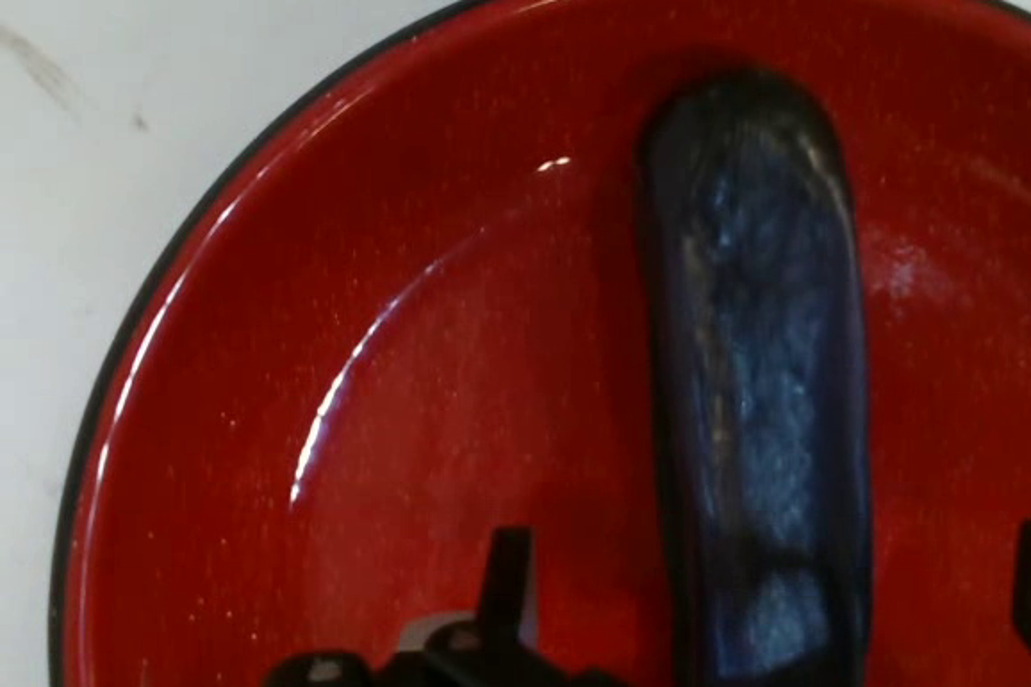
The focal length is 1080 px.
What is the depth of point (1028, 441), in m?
0.225
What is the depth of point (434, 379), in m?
0.226
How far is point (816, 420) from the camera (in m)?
0.191
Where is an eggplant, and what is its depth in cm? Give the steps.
Location: (751, 268)
Edges: (655, 407), (865, 391)
Apparent size = √((865 − 655)² + (407 − 391)²) = 211 px
Real size ≈ 3.8 cm
Depth = focal length × real size ÷ apparent size = 1080 × 3.8 ÷ 211 = 19.5 cm
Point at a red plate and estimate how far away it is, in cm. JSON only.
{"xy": [379, 357], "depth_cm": 22.6}
